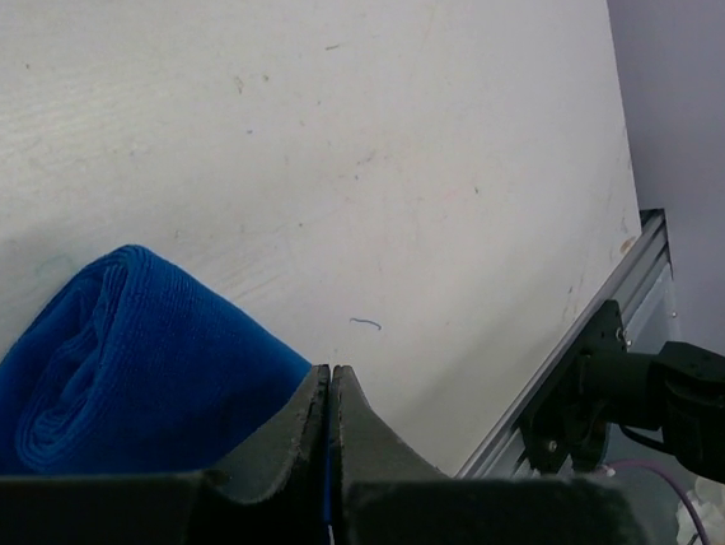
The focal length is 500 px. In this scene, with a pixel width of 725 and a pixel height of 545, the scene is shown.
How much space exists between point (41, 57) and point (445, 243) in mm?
229

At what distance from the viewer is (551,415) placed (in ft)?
1.30

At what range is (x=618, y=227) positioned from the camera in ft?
1.75

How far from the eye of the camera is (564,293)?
44.1 centimetres

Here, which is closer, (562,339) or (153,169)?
(153,169)

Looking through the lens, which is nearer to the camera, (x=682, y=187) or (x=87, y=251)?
(x=87, y=251)

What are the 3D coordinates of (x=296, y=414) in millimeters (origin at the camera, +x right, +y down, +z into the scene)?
(-14, 29, 101)

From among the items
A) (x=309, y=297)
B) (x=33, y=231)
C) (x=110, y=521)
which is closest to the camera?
(x=110, y=521)

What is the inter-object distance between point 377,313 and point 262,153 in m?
0.11

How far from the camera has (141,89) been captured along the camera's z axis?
0.19 m

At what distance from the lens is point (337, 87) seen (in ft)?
0.85

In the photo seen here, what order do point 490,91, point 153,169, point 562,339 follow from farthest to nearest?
point 562,339, point 490,91, point 153,169

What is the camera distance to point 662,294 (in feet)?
2.02

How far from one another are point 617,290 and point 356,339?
37.3cm

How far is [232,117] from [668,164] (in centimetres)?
56.5

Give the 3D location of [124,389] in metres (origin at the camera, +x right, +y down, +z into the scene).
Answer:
(-0.061, 0.030, 0.125)

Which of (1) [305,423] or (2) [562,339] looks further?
(2) [562,339]

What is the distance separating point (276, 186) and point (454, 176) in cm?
14.0

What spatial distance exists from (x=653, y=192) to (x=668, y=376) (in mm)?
328

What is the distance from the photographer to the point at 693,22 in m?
0.52

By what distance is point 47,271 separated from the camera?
16.7 cm

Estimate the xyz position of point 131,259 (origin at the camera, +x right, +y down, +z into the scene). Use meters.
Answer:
(-0.065, -0.004, 0.139)

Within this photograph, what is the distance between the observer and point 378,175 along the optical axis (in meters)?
0.28
